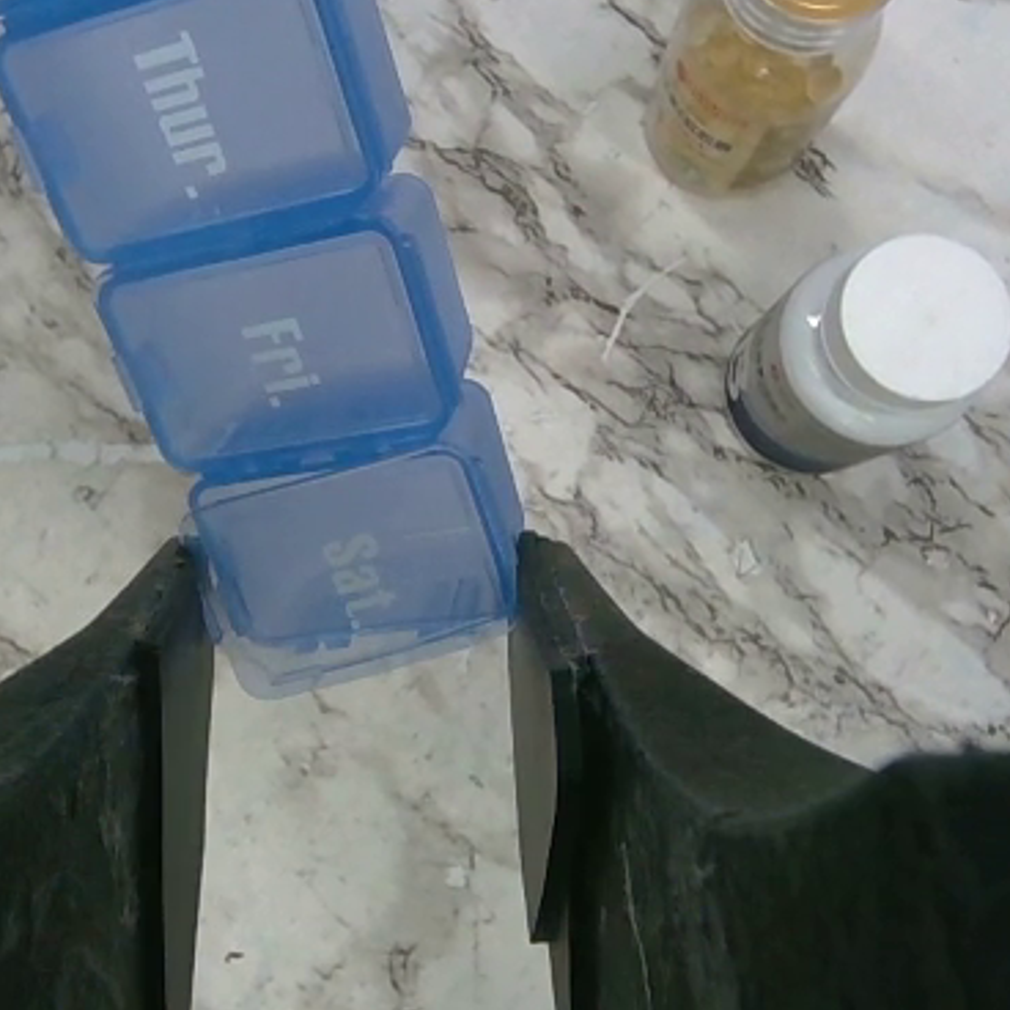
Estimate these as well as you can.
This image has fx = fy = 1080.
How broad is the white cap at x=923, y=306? 3.8 centimetres
